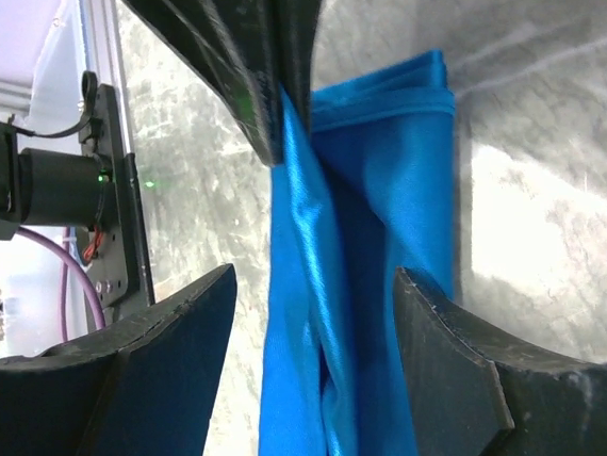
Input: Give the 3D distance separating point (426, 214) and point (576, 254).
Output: 4.7 cm
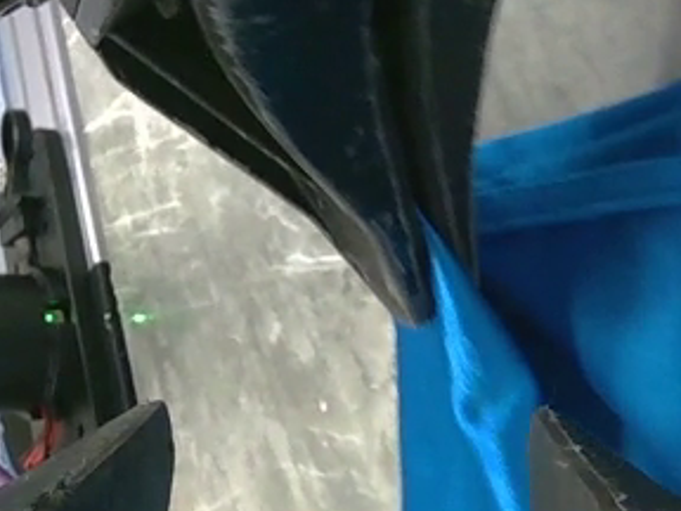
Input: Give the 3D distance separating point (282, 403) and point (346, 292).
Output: 4.8 cm
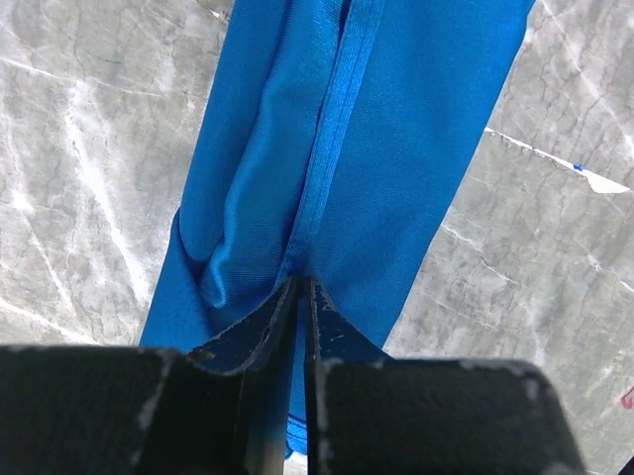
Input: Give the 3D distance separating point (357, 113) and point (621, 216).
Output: 12.3 cm
